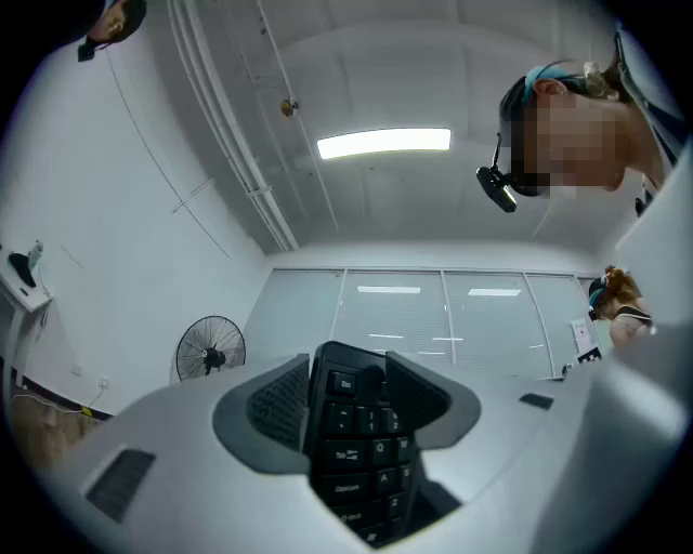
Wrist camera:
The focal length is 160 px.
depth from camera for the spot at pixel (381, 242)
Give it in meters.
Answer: Approximately 1.568 meters
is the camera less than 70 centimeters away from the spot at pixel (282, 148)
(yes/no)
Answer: No
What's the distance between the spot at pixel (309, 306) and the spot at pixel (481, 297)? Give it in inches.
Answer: Approximately 51.5 inches
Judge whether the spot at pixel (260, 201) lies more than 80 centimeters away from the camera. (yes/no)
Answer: Yes
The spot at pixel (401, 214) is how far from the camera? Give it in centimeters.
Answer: Approximately 183.7 centimeters
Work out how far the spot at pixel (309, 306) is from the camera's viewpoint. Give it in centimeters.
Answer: Approximately 122.8 centimeters
